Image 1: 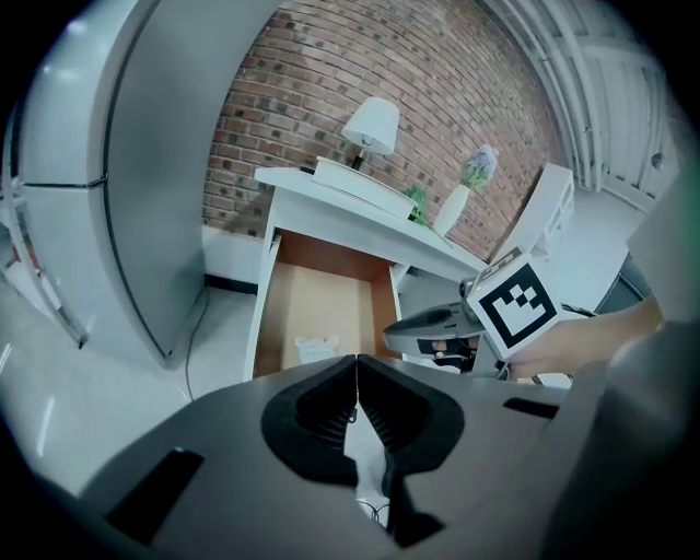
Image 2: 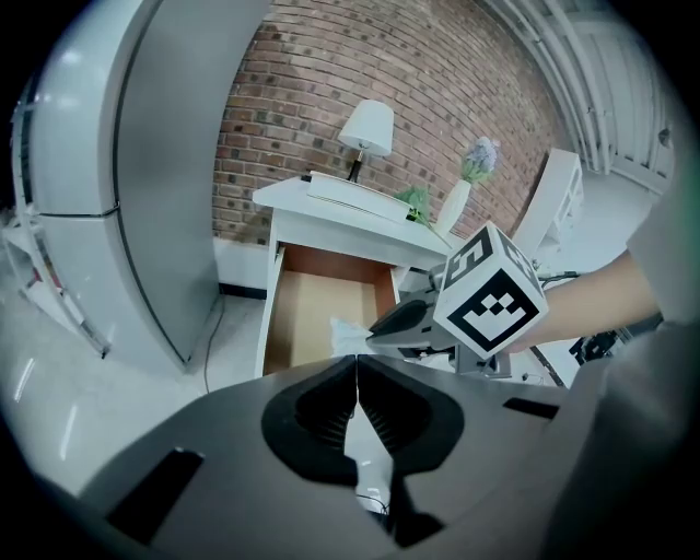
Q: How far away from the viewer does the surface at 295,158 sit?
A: 63.5 cm
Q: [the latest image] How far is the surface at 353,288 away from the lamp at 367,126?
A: 56.7 cm
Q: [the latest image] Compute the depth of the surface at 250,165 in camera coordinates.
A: 60.1 cm
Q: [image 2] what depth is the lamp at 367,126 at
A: 45.5 cm
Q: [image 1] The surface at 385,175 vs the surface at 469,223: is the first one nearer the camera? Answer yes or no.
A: Yes
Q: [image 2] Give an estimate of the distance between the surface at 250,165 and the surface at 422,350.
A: 91.5 cm
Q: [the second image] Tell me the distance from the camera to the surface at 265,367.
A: 26.1 cm
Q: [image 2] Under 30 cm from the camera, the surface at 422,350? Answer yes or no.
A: Yes
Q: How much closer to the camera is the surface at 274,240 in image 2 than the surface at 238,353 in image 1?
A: 33.3 cm
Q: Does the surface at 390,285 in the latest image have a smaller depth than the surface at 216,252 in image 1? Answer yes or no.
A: Yes
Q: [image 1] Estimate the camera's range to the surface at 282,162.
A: 61.8 cm
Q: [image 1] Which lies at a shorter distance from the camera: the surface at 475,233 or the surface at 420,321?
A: The surface at 420,321
